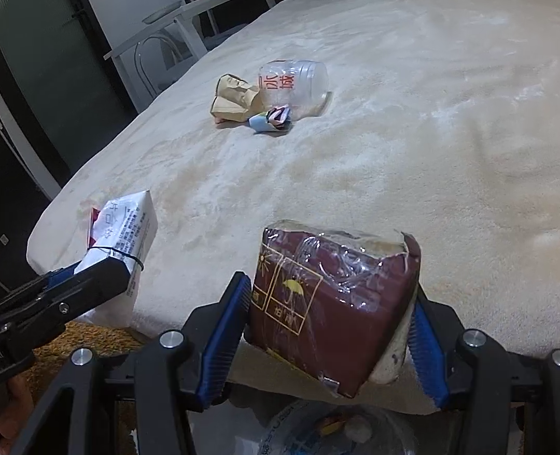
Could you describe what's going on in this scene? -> A black gripper with blue inner pads is around a dark red, shiny packet at the edge of a pale, cream-coloured surface. A white wrapped item with a dark band sits to the left, and a few small items are grouped further back. Part of a light-coloured chair shows at the top left.
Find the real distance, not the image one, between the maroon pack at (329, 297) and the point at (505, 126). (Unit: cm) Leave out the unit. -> 25.9
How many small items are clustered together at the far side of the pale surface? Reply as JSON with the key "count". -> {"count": 3}
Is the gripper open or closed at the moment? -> It is partly open, with its fingers on either side of a packet.
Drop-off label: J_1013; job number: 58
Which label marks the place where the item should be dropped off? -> Label J_1013
